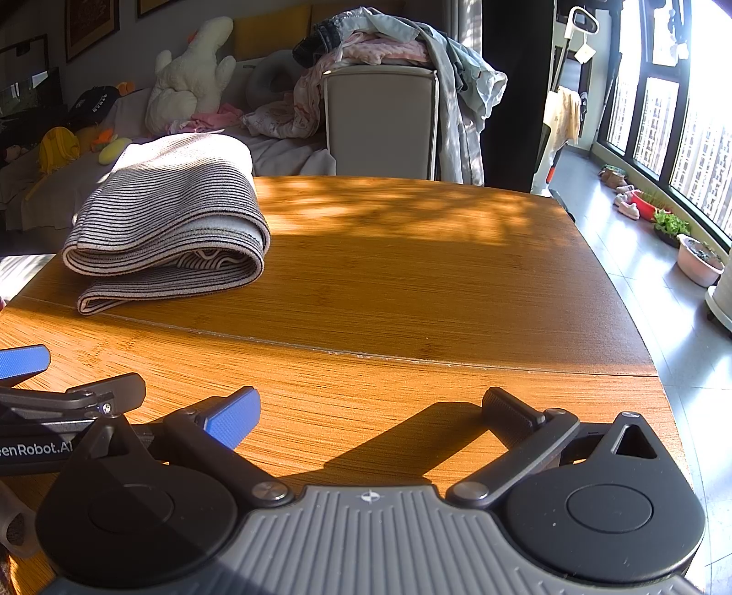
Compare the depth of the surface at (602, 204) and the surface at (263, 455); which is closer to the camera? the surface at (263, 455)
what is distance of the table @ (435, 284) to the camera roughly 8.8 inches
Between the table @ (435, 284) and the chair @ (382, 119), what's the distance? roughly 22.5 inches
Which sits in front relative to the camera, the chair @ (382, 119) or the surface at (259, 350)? the surface at (259, 350)
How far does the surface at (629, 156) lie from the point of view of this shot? roughly 87.9 inches
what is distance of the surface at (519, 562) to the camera roughly 1.5 inches
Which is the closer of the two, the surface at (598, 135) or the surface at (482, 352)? the surface at (482, 352)
